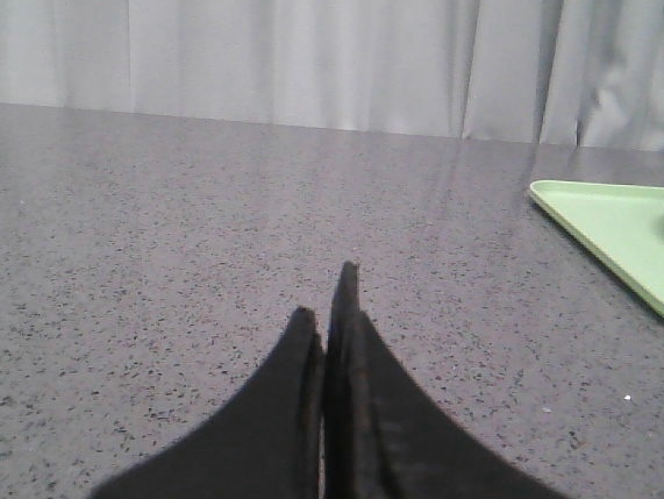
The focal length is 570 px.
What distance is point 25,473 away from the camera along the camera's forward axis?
0.207 metres

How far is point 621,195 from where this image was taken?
559 mm

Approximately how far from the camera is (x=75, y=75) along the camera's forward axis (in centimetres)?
72.6

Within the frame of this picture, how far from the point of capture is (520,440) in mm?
240

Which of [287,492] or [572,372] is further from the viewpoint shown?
[572,372]

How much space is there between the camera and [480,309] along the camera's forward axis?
336 mm

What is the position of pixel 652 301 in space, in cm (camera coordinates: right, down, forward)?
(19.1, 3.1, 34.3)

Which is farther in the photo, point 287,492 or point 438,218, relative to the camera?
point 438,218

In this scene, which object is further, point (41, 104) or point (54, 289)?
point (41, 104)

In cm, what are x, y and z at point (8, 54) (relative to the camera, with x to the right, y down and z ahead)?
(-40.6, -24.5, 71.3)

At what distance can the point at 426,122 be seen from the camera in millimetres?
777

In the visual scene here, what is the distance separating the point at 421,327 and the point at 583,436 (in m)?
0.096

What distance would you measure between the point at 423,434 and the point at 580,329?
282mm

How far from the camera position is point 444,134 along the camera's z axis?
786 millimetres

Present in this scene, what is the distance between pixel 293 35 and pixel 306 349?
0.688 m

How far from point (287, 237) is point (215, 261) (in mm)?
63

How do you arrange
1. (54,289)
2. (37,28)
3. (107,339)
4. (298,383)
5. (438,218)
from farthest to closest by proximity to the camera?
(37,28) → (438,218) → (54,289) → (107,339) → (298,383)

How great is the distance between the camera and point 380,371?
93 millimetres

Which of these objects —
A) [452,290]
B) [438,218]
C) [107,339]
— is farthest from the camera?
[438,218]

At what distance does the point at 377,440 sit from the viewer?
7.3cm

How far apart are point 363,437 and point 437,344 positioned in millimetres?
229

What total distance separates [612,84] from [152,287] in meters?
0.700

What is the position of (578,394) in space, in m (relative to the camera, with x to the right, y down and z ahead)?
(0.115, 0.068, 0.272)
